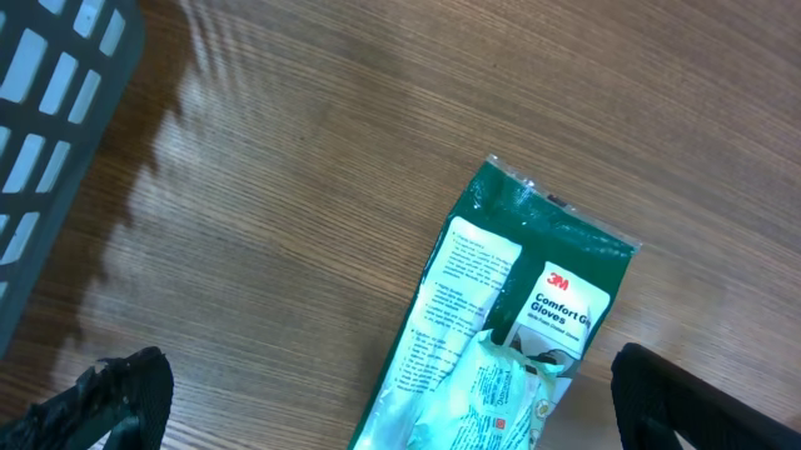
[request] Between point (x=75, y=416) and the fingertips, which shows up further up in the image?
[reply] the fingertips
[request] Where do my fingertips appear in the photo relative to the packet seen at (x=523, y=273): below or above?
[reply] below
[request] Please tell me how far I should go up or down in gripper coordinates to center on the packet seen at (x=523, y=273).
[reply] down 76 millimetres
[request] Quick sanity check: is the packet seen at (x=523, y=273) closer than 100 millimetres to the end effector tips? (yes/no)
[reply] no
